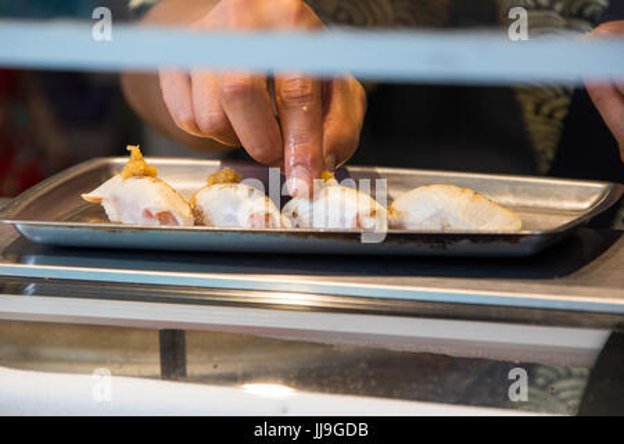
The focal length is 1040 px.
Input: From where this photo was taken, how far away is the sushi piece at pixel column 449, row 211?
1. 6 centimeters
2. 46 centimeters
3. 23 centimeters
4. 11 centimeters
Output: 2.
